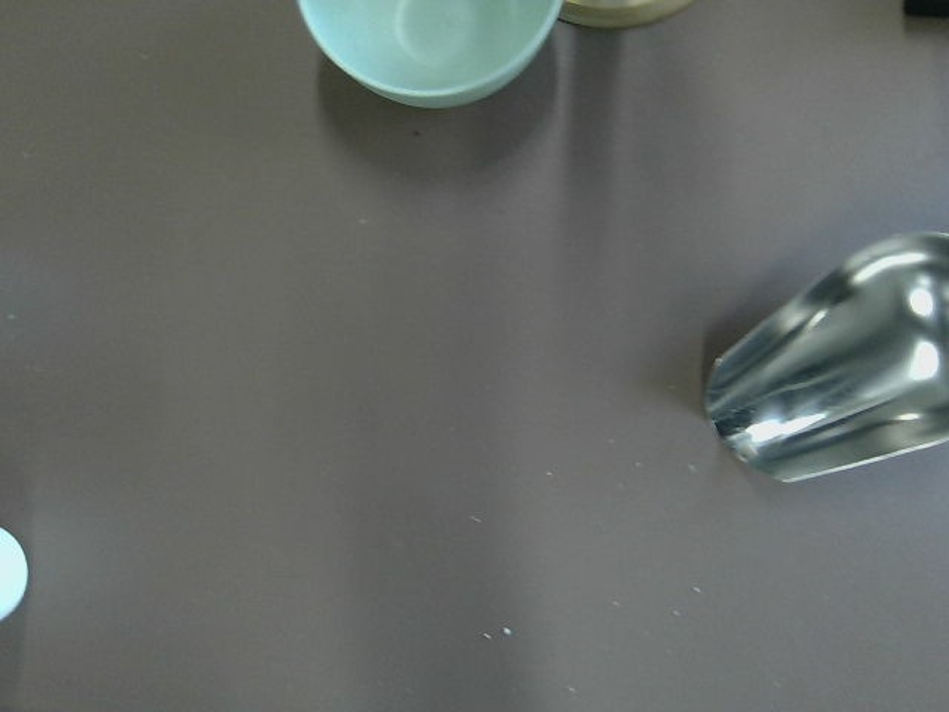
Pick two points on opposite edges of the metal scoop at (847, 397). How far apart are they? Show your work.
Physical size ≈ 9.3 cm
Endpoints: (816, 283), (865, 463)
Size in the image = sqrt((865 - 816)^2 + (463 - 283)^2) = 187 px
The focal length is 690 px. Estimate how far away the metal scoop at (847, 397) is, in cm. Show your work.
Depth = focal length * physical size / size in the image = 690 * 9.3 / 187 = 34.3 cm
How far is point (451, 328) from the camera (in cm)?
37.4
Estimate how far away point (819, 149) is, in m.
0.363
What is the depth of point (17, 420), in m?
0.394
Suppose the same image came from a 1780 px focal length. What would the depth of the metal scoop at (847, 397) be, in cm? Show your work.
Depth = focal length * physical size / size in the image = 1780 * 9.3 / 187 = 88.5 cm
